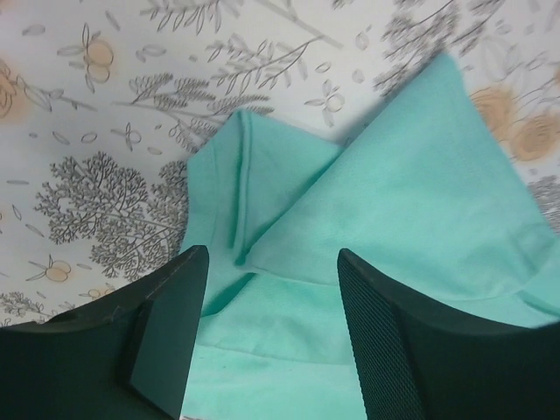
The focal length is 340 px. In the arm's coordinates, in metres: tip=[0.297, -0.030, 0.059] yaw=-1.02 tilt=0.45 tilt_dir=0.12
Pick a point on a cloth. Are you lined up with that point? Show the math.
Cloth: at (385, 175)
Spot straight below the gripper: (257, 216)
Gap right in the picture ≈ 0.067 m
Gap up in the picture ≈ 0.020 m
Picture right, in the arm's axes = (cos(yaw), sin(yaw)) = (cos(-1.02), sin(-1.02)) = (0.523, -0.852)
Picture up, in the arm's axes = (-sin(yaw), cos(yaw)) = (0.852, 0.523)
Move = gap right × picture right + gap up × picture up = 0.067 × (0.523, -0.852) + 0.020 × (0.852, 0.523) = (0.052, -0.047) m
Goal = tip + move = (0.297, -0.030) + (0.052, -0.047) = (0.349, -0.077) m
Distance to move = √(0.052² + (-0.047)²) = 0.070 m
Lined up (within 0.02 m)? 0.070 ≥ 0.02, so no
